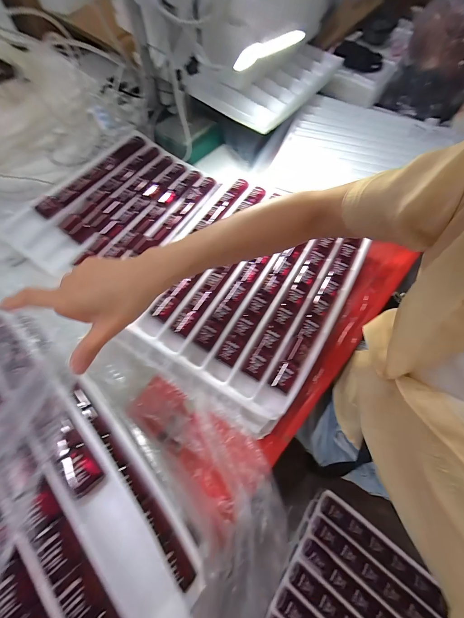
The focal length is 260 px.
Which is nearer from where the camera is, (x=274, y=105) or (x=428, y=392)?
(x=428, y=392)

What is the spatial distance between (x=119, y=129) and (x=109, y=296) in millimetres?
633

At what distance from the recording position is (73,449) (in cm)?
26.9

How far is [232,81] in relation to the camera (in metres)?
0.573

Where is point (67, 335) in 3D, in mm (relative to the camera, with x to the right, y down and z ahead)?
(-208, 33, 334)

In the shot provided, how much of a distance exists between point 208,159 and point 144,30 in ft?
0.938

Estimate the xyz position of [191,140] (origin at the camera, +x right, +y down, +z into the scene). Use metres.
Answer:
(-0.096, -0.404, 0.634)

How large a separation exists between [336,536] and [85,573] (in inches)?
19.01

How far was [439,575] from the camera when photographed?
0.707ft

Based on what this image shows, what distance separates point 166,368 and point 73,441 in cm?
15.5

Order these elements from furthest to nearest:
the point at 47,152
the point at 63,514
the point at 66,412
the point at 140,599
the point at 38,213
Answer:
the point at 47,152 > the point at 38,213 > the point at 66,412 > the point at 63,514 > the point at 140,599

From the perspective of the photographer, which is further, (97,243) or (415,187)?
(97,243)

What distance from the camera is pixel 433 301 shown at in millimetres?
258

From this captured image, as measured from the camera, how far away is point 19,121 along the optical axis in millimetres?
712

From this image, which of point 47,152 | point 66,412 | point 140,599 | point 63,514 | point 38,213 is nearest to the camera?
point 140,599

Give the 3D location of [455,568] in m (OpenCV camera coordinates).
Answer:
(0.168, 0.196, 0.200)

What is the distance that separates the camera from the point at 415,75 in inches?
24.56

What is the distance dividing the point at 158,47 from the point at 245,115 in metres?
0.273

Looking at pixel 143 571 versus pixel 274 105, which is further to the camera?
pixel 274 105

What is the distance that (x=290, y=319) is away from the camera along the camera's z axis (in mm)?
409

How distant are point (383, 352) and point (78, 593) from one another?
0.412 metres

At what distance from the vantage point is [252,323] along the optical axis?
0.405m

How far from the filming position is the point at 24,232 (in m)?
0.530
